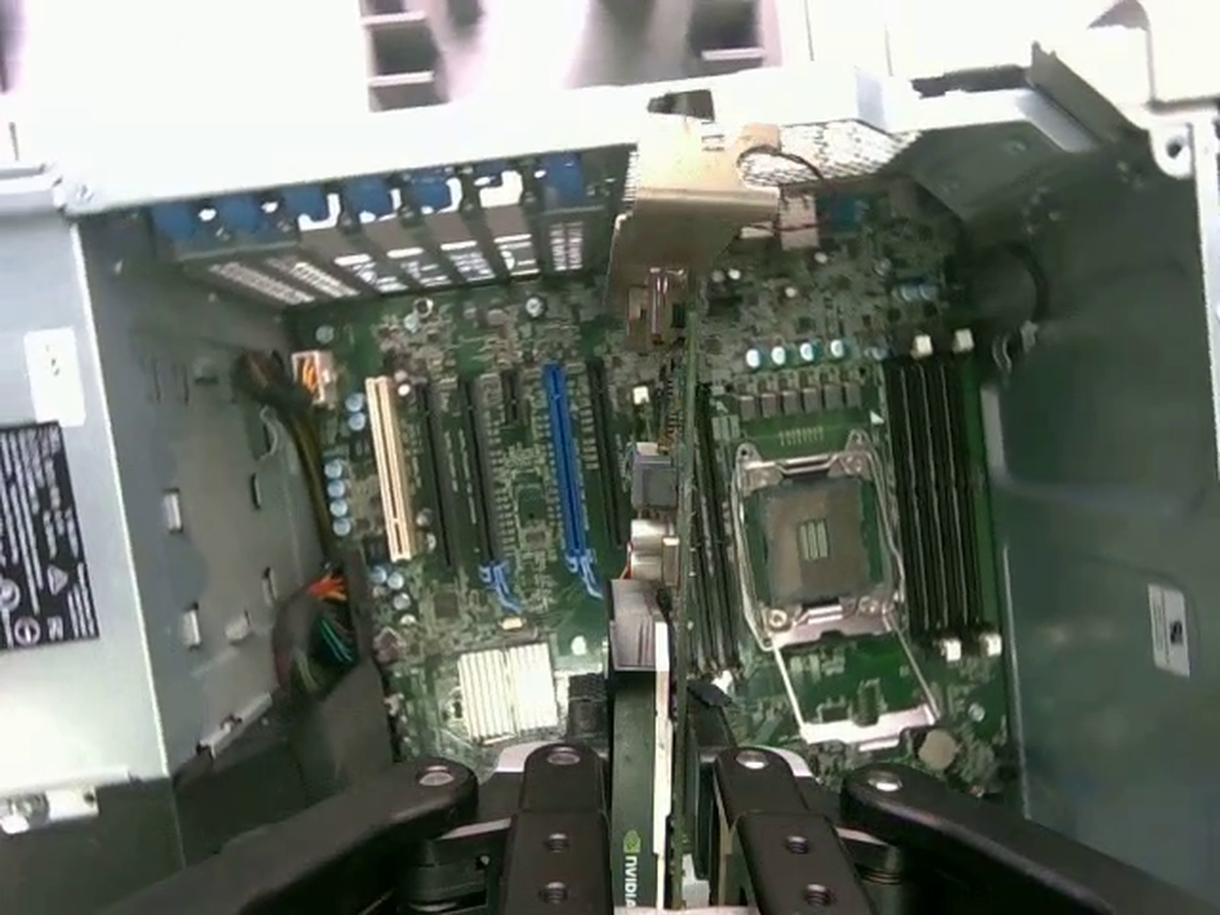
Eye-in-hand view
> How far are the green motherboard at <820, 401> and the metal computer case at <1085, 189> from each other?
13.8 centimetres
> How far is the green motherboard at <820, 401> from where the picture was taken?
36.6 centimetres or so.
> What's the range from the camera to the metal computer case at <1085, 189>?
The camera is 26.7 centimetres from the metal computer case at <1085, 189>.
